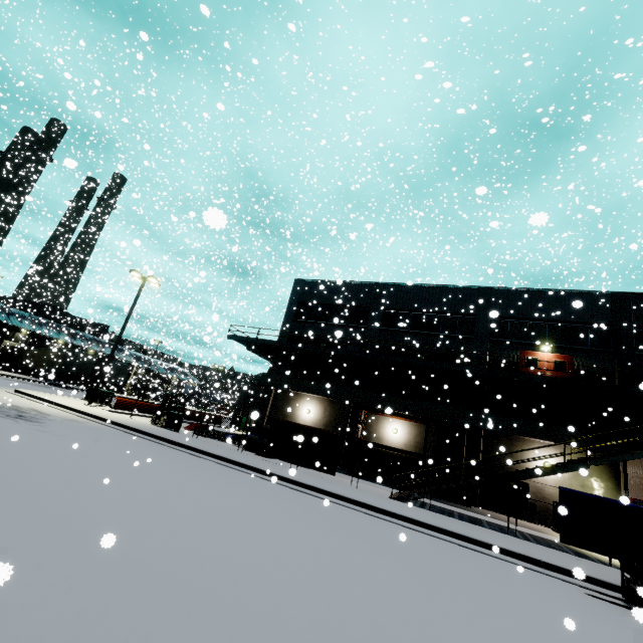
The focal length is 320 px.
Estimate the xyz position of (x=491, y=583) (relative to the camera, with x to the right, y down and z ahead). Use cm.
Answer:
(392, 603, 740)

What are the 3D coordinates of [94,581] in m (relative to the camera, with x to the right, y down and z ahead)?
(-2.82, 3.23, 4.00)

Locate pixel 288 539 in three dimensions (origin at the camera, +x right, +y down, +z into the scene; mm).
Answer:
(-717, 4776, 7059)

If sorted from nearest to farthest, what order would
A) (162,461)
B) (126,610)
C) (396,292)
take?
(126,610) → (162,461) → (396,292)

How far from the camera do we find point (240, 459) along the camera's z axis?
14.8 meters

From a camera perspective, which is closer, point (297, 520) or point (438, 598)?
point (438, 598)

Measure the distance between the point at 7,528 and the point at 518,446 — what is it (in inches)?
923

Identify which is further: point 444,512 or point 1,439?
point 444,512

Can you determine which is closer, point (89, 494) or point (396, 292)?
point (89, 494)

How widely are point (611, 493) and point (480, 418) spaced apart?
742 centimetres

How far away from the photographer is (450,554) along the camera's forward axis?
29.3 ft

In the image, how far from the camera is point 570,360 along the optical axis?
20.9 m

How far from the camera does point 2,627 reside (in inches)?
118

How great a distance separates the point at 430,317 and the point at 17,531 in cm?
2460

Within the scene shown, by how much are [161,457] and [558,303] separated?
25604 millimetres

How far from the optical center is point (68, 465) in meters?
8.52

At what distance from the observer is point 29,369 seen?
133 ft

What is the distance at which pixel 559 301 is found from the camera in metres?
22.4

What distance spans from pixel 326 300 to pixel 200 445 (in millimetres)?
16594

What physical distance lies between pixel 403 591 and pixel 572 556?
31.7 ft

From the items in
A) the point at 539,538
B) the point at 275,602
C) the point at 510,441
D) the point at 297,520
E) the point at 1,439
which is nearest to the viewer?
the point at 275,602

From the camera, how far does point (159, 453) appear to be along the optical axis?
42.8 ft

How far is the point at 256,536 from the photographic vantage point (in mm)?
6805
